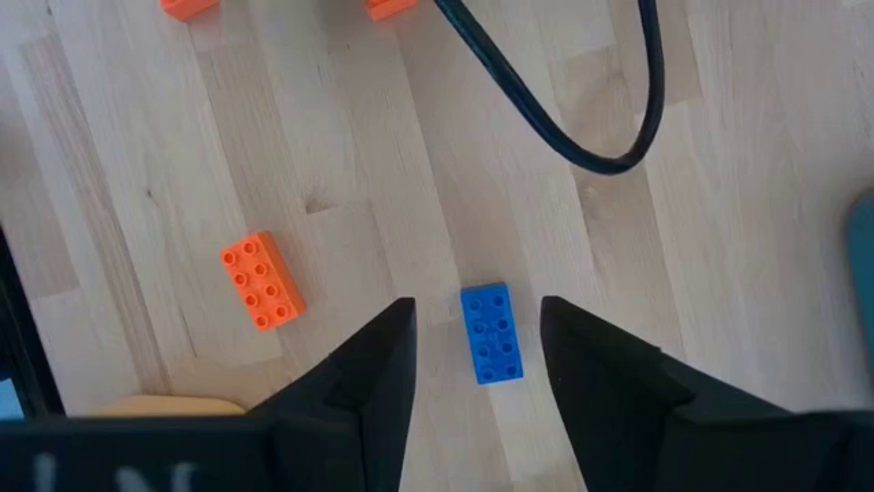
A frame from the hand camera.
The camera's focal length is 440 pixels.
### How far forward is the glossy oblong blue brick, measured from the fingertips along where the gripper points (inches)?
6.4

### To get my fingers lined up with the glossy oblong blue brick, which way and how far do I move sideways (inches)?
right 1.1

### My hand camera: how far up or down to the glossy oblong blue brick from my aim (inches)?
down 4.1

